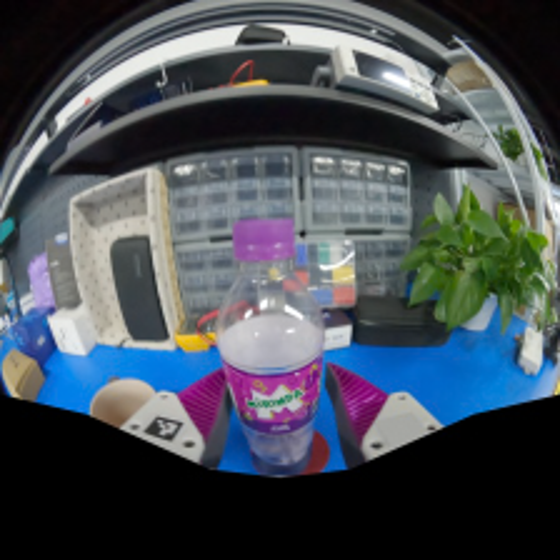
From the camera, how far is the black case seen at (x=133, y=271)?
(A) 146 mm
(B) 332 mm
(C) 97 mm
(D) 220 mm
(B) 332 mm
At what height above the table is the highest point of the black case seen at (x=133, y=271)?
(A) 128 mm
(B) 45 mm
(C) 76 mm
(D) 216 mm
(D) 216 mm
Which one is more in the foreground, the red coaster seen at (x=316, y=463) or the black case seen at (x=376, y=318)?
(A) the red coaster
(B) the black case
(A) the red coaster
